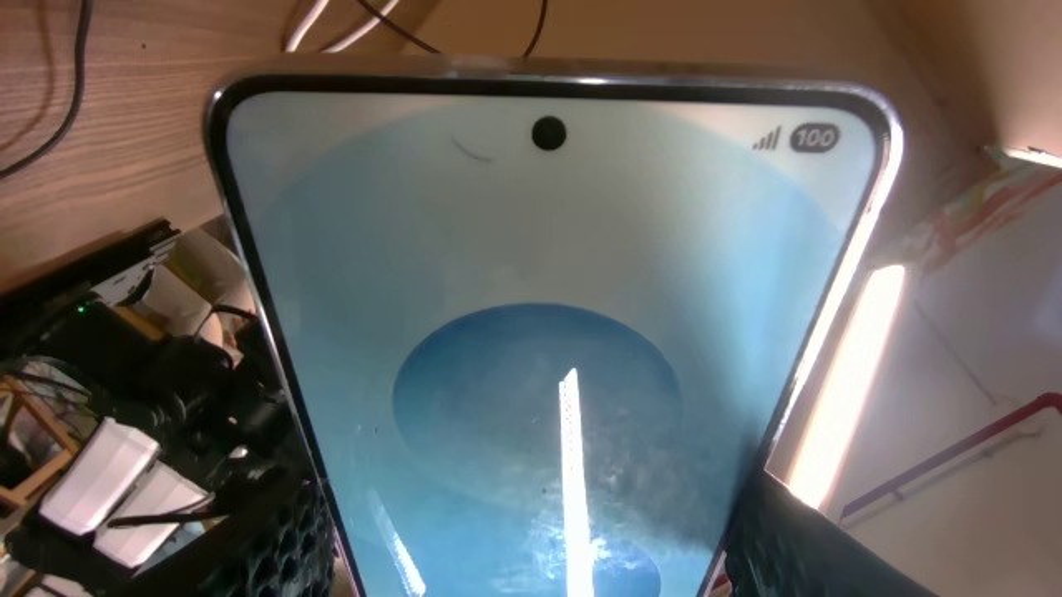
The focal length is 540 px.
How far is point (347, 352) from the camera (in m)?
0.071
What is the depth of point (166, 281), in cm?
147.1
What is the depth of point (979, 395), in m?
2.113
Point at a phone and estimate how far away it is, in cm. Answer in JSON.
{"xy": [551, 239], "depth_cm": 6.2}
